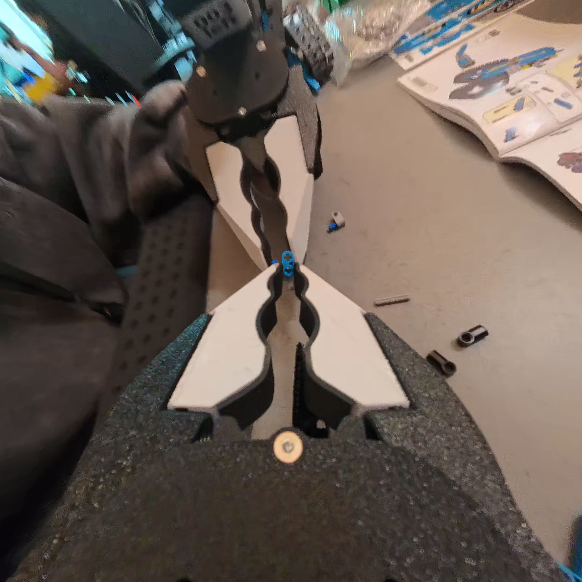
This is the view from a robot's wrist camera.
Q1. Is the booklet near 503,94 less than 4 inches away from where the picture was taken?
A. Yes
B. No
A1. B

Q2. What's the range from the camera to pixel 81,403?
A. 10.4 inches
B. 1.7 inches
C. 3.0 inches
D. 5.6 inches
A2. A

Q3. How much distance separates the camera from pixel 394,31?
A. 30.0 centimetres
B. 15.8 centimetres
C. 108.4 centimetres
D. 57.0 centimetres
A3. A

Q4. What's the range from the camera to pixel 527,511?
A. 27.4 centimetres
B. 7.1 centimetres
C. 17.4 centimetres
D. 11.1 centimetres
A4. D

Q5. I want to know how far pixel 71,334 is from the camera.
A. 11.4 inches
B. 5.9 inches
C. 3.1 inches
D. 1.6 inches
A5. A

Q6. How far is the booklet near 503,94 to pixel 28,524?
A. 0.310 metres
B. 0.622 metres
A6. B

